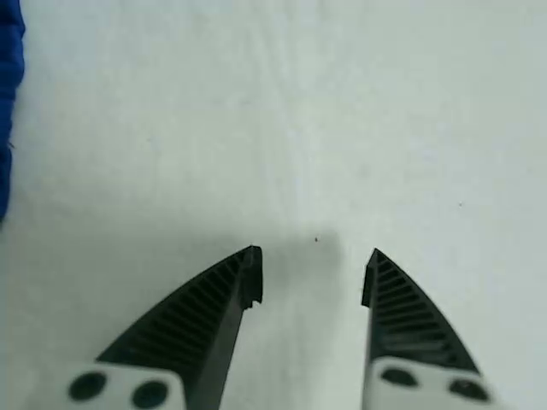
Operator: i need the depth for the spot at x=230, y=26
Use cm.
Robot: 12.9 centimeters.
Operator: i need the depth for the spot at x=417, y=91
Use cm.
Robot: 14.0 centimeters.
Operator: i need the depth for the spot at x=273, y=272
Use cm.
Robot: 13.2 centimeters.
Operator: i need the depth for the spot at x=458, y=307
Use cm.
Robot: 14.3 centimeters.
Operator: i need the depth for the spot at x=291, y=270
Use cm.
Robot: 13.3 centimeters.
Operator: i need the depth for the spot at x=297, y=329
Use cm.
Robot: 13.3 centimeters.
